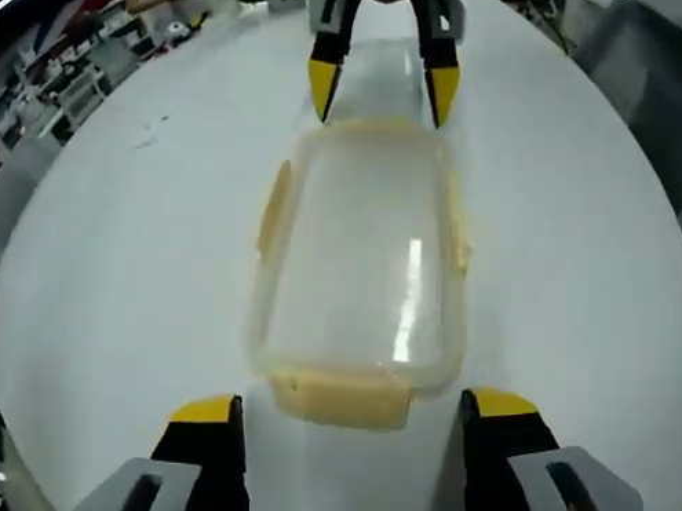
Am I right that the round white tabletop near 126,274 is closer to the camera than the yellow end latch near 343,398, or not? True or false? false
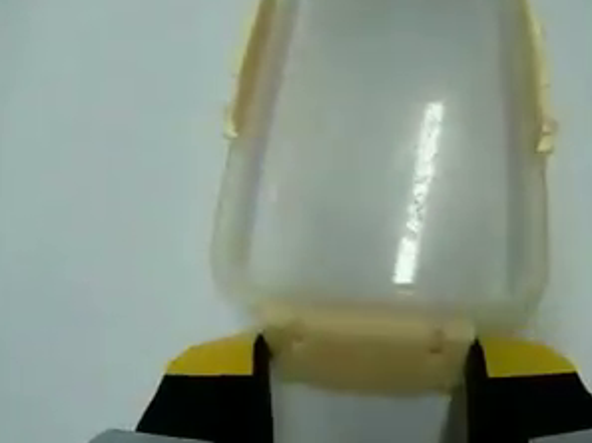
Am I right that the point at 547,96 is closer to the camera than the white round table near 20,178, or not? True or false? true
